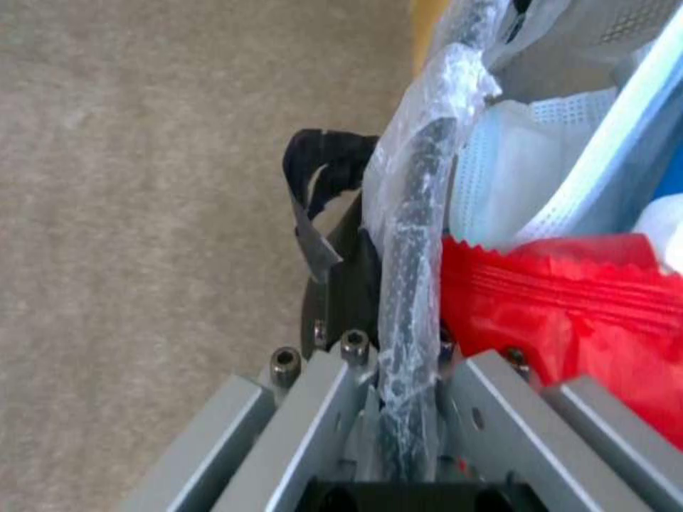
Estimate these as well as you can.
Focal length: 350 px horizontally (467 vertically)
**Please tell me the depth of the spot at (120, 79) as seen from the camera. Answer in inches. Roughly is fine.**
About 16 in

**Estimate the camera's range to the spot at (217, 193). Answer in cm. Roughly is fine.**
About 40 cm

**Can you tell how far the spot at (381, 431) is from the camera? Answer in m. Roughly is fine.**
About 0.10 m

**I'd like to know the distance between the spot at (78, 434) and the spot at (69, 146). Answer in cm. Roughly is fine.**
About 23 cm

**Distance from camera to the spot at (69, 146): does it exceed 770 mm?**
No

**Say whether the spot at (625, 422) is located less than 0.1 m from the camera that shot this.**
Yes

